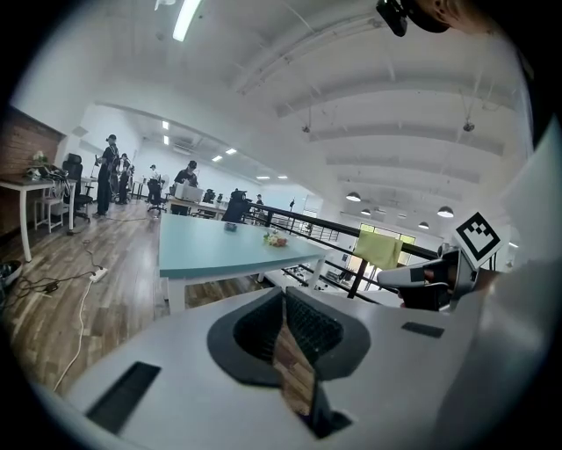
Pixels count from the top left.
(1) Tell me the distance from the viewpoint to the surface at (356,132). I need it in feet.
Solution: 9.4 feet.
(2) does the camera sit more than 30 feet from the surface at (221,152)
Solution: Nope.
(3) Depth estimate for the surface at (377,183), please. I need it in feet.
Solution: 15.2 feet.
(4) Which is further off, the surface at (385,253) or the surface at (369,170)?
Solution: The surface at (369,170).
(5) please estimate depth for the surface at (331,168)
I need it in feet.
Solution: 17.5 feet.
